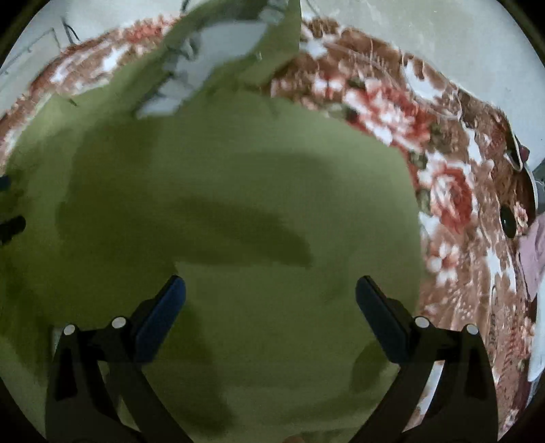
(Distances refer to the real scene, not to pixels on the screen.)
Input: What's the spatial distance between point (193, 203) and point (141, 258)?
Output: 6 cm.
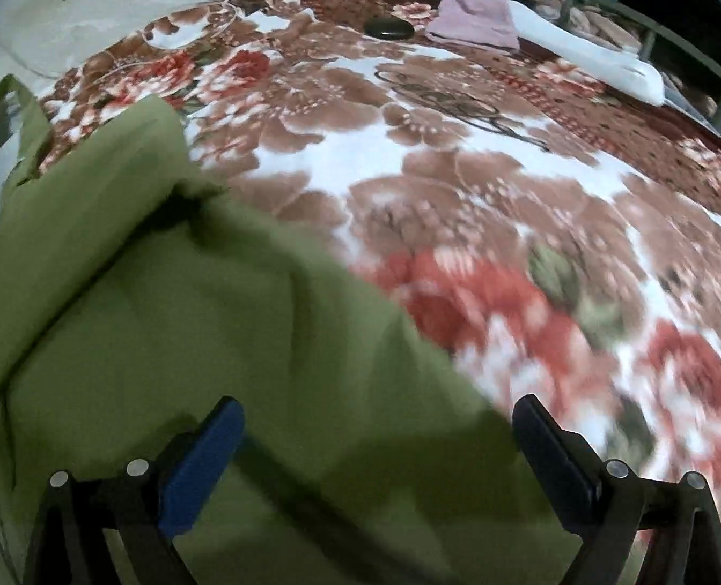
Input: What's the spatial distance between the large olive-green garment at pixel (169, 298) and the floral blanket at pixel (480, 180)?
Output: 21 cm.
